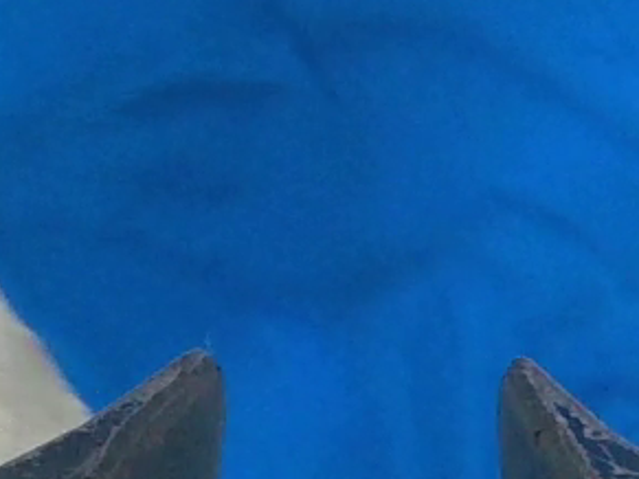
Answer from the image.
The depth of the spot at 84,106 is 208 mm.
The distance from the camera to the spot at 574,350 is 237 mm.
The spot at 71,227 and the spot at 574,350 sit about 125 mm from each other.
The straight-line distance between the spot at 84,106 and the spot at 361,392 is 90 mm.
